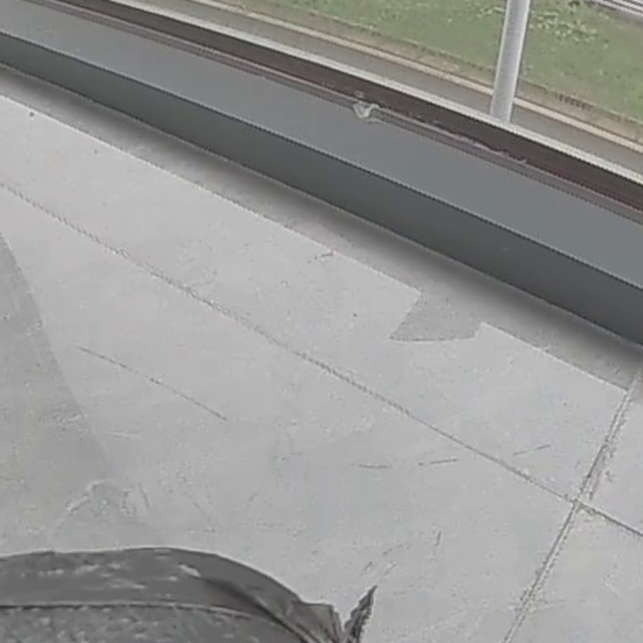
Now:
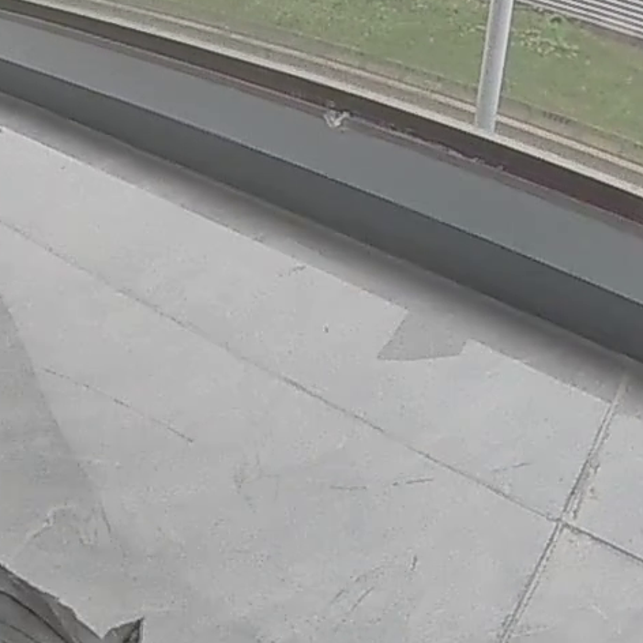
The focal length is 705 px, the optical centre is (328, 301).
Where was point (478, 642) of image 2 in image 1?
[498, 615]
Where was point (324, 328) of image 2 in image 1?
[353, 314]
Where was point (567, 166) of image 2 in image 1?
[589, 161]
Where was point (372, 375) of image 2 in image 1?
[399, 359]
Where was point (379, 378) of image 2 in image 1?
[405, 362]
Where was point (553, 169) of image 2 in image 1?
[576, 163]
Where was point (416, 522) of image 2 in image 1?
[440, 500]
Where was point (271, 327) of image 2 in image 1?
[302, 311]
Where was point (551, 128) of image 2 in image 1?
[568, 112]
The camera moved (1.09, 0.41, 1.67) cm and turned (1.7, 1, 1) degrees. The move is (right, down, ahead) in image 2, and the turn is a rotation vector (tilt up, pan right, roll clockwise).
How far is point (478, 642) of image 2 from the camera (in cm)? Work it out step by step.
In image 1: (498, 615)
Lens distortion: too large to triangulate
Depth by eye ~ 31.0 cm
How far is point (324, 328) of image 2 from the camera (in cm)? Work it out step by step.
In image 1: (353, 314)
Lens distortion: small
Corrected for the turn = (353, 314) rotated by (-1.7, -1, -1) degrees = (341, 335)
Parallax in x = 341 - 324 = 17 px
Pixels from centre = 341 - 328 = 13 px
Depth = (focal length * move right - pixels from centre * move ahead) / parallax = (705 * 1.09 - 13 * 1.67) / 17 = (768.45 - 21.71) / 17 = 746.74 / 17 = 43.9 cm
